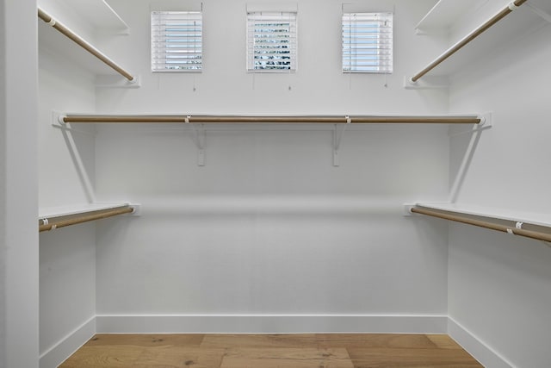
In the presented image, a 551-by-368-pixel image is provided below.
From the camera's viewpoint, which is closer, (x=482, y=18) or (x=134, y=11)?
(x=482, y=18)

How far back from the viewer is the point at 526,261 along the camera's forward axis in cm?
135

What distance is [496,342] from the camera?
1528 millimetres

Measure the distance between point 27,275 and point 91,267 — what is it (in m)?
1.38

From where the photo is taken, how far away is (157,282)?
1.94 m

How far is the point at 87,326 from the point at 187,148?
4.50 feet

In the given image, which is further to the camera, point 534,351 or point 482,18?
point 482,18

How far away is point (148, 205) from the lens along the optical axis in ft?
6.36

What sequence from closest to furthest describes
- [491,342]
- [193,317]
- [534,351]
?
[534,351] < [491,342] < [193,317]

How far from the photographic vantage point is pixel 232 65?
1944 millimetres

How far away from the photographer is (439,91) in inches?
76.4

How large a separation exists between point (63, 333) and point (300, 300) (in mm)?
1490

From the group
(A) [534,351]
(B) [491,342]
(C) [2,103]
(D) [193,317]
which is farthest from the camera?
(D) [193,317]

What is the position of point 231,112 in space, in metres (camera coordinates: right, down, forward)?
(-0.32, -0.51, 1.94)

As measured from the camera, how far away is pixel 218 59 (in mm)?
1943

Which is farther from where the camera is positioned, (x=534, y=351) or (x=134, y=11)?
(x=134, y=11)

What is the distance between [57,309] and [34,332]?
1.11 metres

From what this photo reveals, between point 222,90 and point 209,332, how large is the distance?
1.72 meters

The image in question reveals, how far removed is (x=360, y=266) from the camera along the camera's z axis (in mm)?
1954

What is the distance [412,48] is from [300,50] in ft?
2.66

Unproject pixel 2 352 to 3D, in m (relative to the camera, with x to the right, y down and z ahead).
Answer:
(-0.66, 0.40, 0.65)

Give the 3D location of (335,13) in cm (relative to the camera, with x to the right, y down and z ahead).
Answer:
(43, -121, 193)

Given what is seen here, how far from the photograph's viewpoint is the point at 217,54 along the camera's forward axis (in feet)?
6.37
